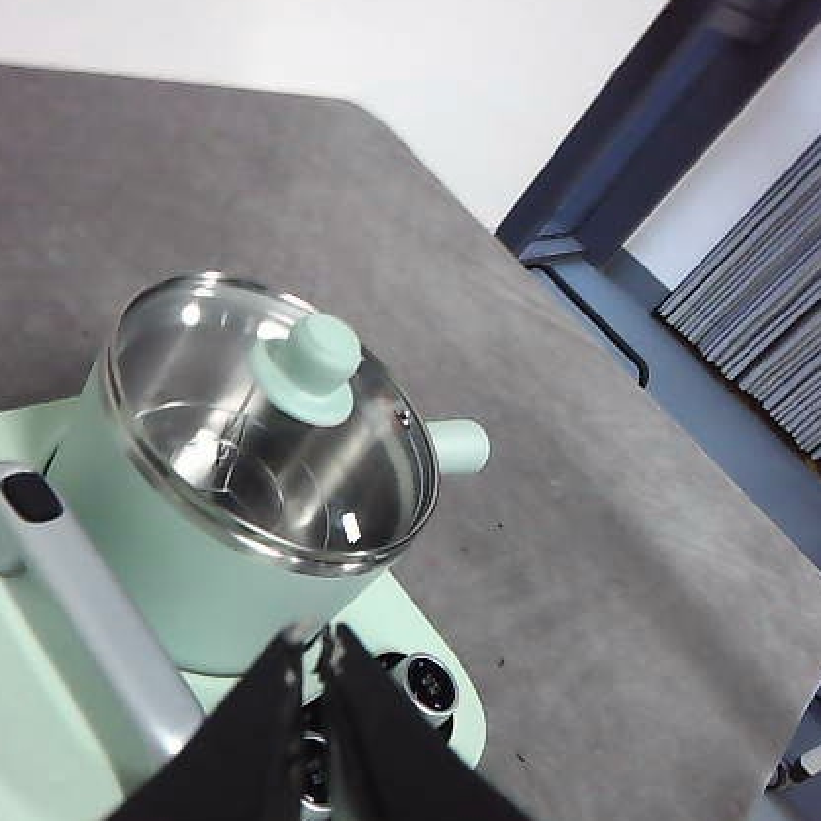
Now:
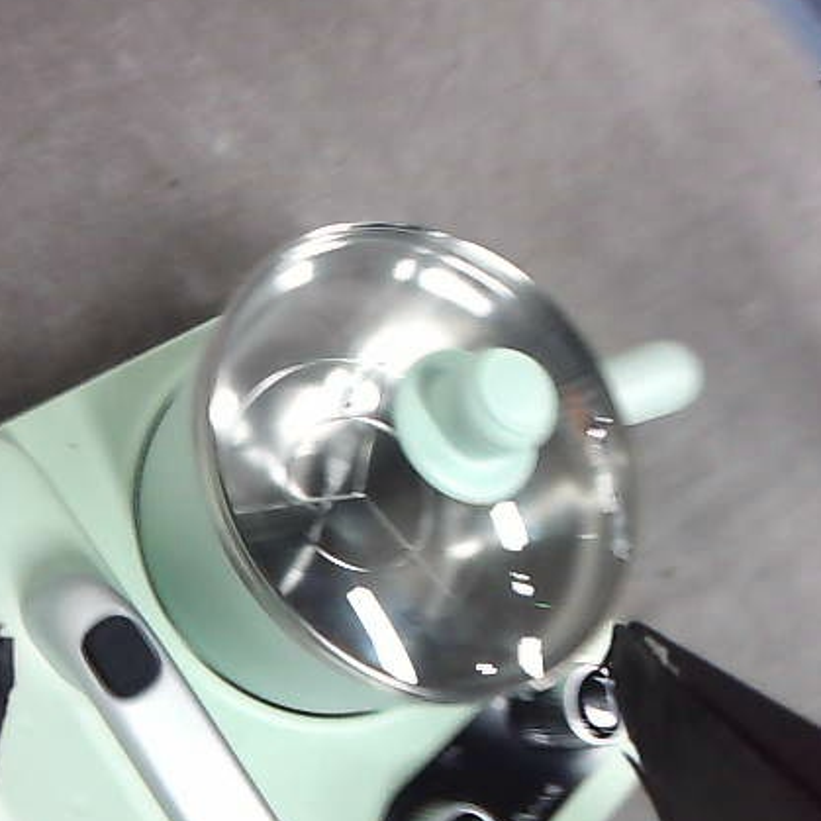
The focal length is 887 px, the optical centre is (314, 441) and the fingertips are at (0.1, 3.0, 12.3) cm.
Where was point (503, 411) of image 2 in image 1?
[323, 340]
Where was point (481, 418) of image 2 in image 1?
[309, 348]
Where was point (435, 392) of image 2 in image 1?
[280, 352]
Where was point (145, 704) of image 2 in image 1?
[50, 530]
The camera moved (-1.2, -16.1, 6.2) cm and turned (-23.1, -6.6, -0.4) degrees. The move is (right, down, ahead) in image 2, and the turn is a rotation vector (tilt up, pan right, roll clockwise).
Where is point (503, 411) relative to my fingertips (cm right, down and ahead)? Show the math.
Same point in image 1: (323, 340)
Lens distortion: small
Corrected for the turn = (323, 340) rotated by (23.1, 6.6, 0.4) degrees = (438, -66)
Parallax in y = -66 - 411 = -477 px
Pixels from centre = -66 - 441 = -507 px
Depth = (focal length * move down - pixels from centre * move ahead) / parallax = (887 * (-16.1) - (-507) * 6.2) / (-477) = (-14280.7 - (-3143.4)) / (-477) = -11137.3 / (-477) = 23.3 cm
Right of the camera = (x - centre x) * depth / focal length = (503 - 314) * 23.3 / 887 = 5.0 cm
Down from the camera = (y - centre y) * depth / focal length = (411 - 441) * 23.3 / 887 = -0.8 cm
Offset = (right, down, depth) - fingertips = (5.0, -0.8, 23.3) - (0.1, 3.0, 12.3) = (4.9, -3.8, 11.0) cm
Between the fingers? no
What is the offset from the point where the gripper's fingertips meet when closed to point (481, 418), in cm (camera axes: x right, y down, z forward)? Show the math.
Same point in image 1: (309, 348)
Lens distortion: small
Corrected for the turn = (309, 348) rotated by (23.1, 6.6, 0.4) degrees = (422, -55)
Parallax in y = -55 - 418 = -473 px
Pixels from centre = -55 - 441 = -496 px
Depth = (focal length * move down - pixels from centre * move ahead) / parallax = (887 * (-16.1) - (-496) * 6.2) / (-473) = (-14280.7 - (-3075.2)) / (-473) = -11205.5 / (-473) = 23.7 cm
Right of the camera = (x - centre x) * depth / focal length = (481 - 314) * 23.7 / 887 = 4.5 cm
Down from the camera = (y - centre y) * depth / focal length = (418 - 441) * 23.7 / 887 = -0.6 cm
Offset = (right, down, depth) - fingertips = (4.5, -0.6, 23.7) - (0.1, 3.0, 12.3) = (4.4, -3.6, 11.4) cm
Between the fingers? no
